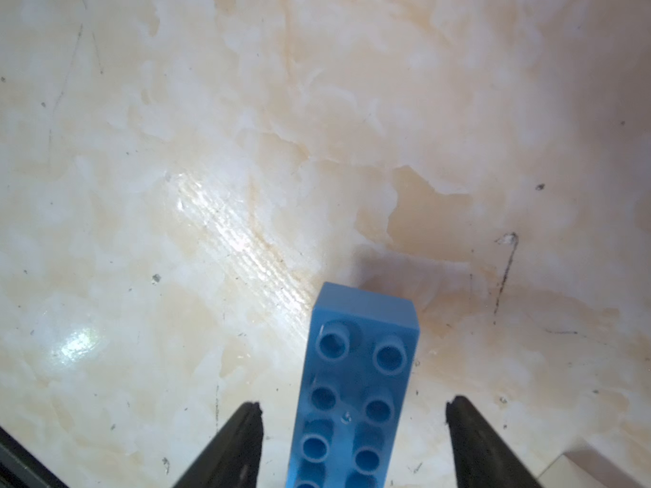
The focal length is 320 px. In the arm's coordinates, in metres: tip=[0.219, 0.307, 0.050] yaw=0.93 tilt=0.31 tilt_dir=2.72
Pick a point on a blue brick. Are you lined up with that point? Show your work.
Blue brick: at (364, 329)
Going straight down, the gripper lands at: (358, 419)
Gap right in the picture ≈ 0.002 m
Gap up in the picture ≈ 0.028 m
Picture right, in the arm's axes = (cos(yaw), sin(yaw)) = (cos(0.93), sin(0.93)) = (0.598, 0.802)
Picture up, in the arm's axes = (-sin(yaw), cos(yaw)) = (-0.802, 0.598)
Move = gap right * picture right + gap up * picture up = 0.002 * (0.598, 0.802) + 0.028 * (-0.802, 0.598) = (-0.021, 0.018) m
Target = tip + move = (0.219, 0.307) + (-0.021, 0.018) = (0.198, 0.325) m
Length of the move = sqrt((-0.021)^2 + 0.018^2) = 0.028 m
Lined up (within 0.02 m)? 0.028 >= 0.02, so no
